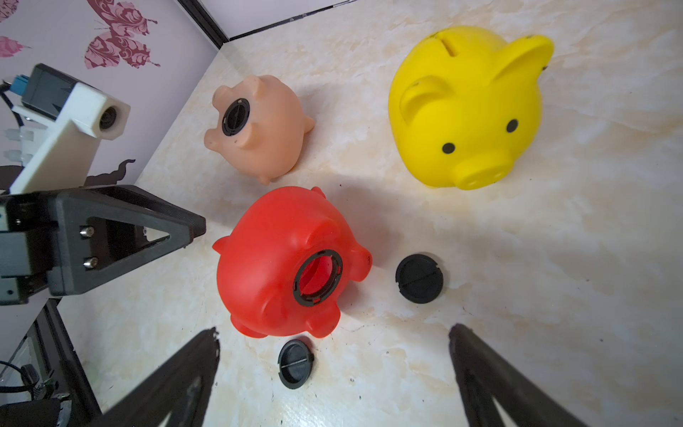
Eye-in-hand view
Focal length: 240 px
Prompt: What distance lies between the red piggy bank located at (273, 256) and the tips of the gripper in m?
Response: 0.074m.

